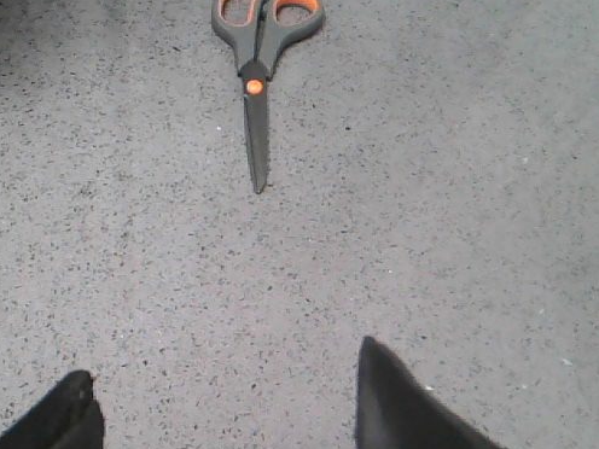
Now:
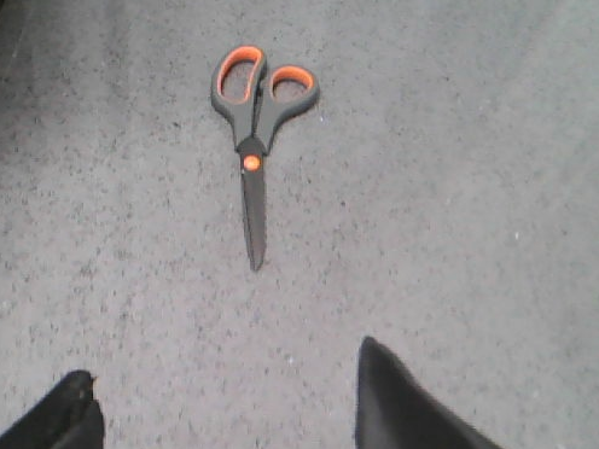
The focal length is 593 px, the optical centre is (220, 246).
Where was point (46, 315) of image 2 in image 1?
[46, 234]
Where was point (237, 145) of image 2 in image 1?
[239, 69]
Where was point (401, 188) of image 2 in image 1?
[408, 113]
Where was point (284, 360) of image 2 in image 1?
[288, 278]
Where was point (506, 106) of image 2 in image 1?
[517, 33]
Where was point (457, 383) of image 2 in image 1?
[462, 301]
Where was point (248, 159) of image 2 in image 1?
[250, 84]
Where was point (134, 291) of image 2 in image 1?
[135, 211]
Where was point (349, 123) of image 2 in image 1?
[355, 49]
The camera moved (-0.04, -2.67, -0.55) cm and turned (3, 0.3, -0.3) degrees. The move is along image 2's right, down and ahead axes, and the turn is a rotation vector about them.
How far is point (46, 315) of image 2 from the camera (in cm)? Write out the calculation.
Same point in image 1: (46, 234)
Lens distortion: small
With the camera's turn undone = (46, 234) rotated by (-3, -0.3, 0.3) degrees = (43, 264)
Shift in y = 264 - 315 = -51 px
Pixels from centre = 264 - 246 = 18 px
Depth = (focal length * move down - pixels from centre * move ahead) / shift = (593 * (-2.67) - 18 * (-0.55)) / (-51) = (-1583.31 - (-9.9)) / (-51) = -1573.41 / (-51) = 30.9 cm
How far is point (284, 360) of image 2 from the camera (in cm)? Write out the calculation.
Same point in image 1: (288, 278)
Lens distortion: small
With the camera's turn undone = (288, 278) rotated by (-3, -0.3, 0.3) degrees = (285, 310)
Shift in y = 310 - 360 = -50 px
Pixels from centre = 310 - 246 = 64 px
Depth = (focal length * move down - pixels from centre * move ahead) / shift = (593 * (-2.67) - 64 * (-0.55)) / (-50) = (-1583.31 - (-35.2)) / (-50) = -1548.11 / (-50) = 31.0 cm
